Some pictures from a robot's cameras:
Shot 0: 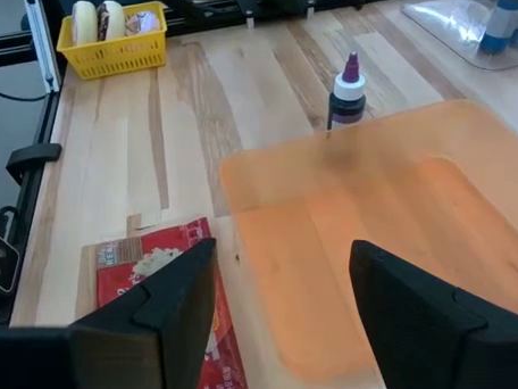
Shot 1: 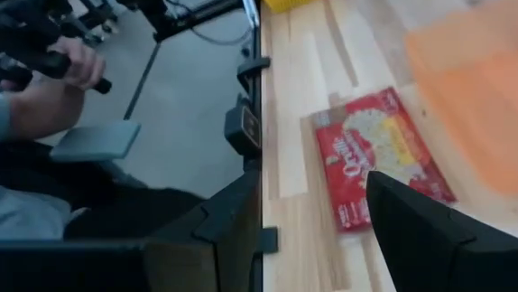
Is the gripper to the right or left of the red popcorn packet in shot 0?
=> Right
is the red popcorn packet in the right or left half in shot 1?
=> Right
